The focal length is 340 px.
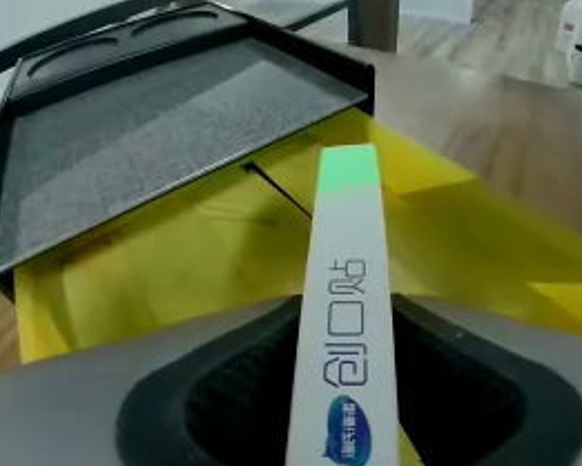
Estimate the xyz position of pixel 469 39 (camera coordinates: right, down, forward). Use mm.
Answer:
(1530, -1618, 2305)

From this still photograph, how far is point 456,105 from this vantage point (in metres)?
0.252

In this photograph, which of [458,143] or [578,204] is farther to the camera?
[458,143]

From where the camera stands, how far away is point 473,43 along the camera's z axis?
2.244 m

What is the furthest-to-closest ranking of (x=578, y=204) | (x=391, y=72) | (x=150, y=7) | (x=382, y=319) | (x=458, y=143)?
(x=150, y=7)
(x=391, y=72)
(x=458, y=143)
(x=578, y=204)
(x=382, y=319)

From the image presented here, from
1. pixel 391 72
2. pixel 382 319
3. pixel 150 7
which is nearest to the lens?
pixel 382 319

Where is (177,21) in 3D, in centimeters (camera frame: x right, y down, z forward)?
(-10.2, -17.1, 24.3)

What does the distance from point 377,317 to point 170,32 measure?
0.248 metres

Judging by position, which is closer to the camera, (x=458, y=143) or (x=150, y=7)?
(x=458, y=143)

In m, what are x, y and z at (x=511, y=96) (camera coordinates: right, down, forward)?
(0.198, -0.114, 0.245)

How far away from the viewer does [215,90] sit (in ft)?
0.598

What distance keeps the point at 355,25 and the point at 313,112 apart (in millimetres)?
1207

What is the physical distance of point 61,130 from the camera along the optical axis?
0.564 ft

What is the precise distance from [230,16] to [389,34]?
53.17 inches

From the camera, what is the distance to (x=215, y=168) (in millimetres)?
142

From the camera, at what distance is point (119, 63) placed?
0.654 ft

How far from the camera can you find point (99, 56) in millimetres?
208

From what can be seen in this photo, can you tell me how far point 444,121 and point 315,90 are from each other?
131 mm

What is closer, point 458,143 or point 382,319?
point 382,319

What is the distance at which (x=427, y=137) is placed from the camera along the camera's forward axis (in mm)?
234

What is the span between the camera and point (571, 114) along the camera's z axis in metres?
0.217

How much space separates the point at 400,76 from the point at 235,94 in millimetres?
200
